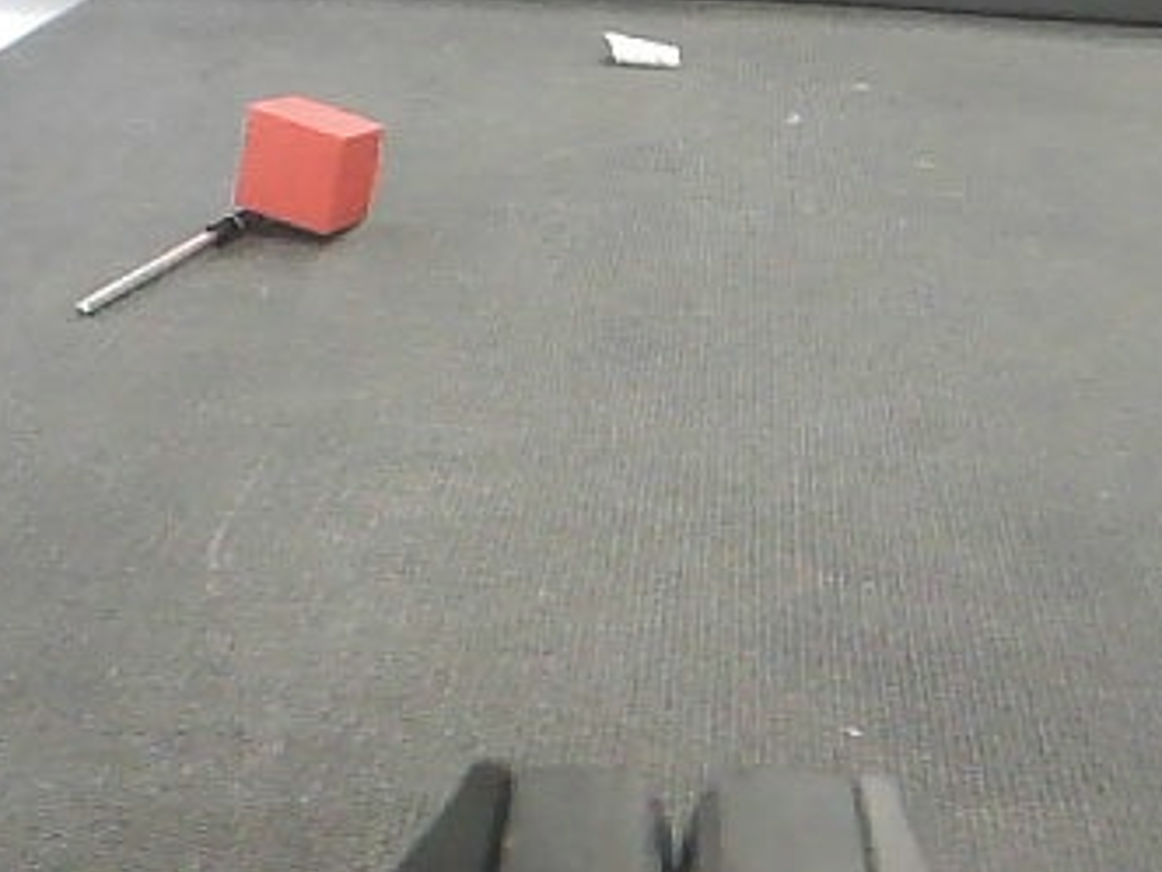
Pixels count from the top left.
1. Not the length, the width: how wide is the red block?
The red block is approximately 4.3 cm in width.
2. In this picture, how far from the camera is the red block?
Relative to the camera, the red block sits at a depth of 57.6 cm.
